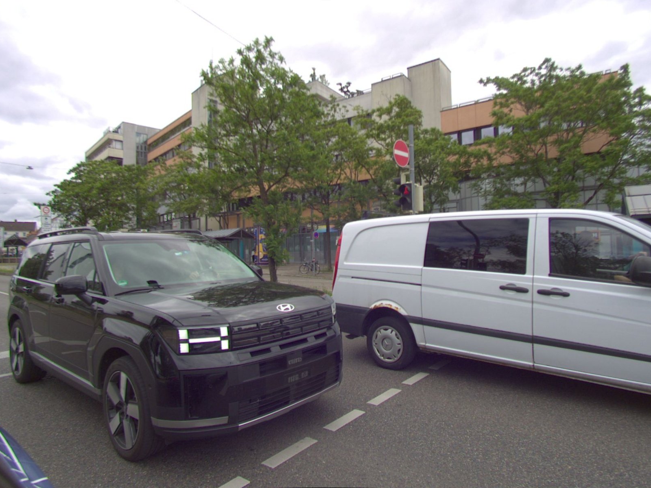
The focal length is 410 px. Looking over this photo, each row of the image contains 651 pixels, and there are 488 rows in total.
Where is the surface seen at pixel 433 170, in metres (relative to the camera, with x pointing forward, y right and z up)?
(26.37, 7.06, 4.66)

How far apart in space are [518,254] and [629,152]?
2487cm

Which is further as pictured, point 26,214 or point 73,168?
point 73,168

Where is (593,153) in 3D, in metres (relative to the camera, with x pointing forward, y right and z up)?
(26.60, 17.71, 5.79)

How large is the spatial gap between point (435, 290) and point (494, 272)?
66 centimetres

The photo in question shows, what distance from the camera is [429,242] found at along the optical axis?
19.7ft

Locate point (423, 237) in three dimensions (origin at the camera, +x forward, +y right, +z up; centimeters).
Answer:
(616, 150, 9)

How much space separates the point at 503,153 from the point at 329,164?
77.1 ft

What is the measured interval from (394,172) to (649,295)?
77.7 ft

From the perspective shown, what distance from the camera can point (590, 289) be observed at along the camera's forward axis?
3.67 metres

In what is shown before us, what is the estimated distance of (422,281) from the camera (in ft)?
15.2

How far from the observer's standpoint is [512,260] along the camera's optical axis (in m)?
5.10

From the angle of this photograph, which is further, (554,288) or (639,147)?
(639,147)

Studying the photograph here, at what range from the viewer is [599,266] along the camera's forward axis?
3.65 metres

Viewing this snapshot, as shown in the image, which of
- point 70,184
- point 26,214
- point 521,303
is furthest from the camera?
point 70,184

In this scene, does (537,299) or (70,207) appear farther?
(70,207)

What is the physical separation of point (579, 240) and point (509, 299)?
32.7 inches

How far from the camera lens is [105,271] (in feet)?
18.9

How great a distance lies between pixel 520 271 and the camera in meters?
4.89

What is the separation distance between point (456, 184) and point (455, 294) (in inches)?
834

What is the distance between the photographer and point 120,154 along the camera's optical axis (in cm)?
7549

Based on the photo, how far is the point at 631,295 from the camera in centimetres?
348

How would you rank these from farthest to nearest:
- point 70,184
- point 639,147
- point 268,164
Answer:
1. point 70,184
2. point 639,147
3. point 268,164
